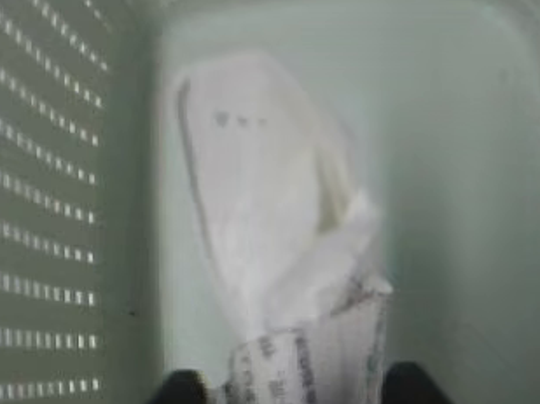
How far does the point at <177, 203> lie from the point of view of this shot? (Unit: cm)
Roughly 22.8 centimeters.
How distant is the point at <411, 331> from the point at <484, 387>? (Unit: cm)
I'd say 2.3 centimeters.
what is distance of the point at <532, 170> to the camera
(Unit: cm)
Depth: 22.3 centimeters.
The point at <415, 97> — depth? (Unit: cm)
Around 23.0 centimeters.
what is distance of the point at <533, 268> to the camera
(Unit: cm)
The depth is 21.7 centimeters.
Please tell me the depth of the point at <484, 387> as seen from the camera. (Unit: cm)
It's roughly 21.1 centimeters from the lens.
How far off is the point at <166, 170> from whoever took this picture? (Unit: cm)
It's roughly 23.2 centimeters from the lens.
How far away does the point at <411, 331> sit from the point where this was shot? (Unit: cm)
That's 21.5 centimeters.
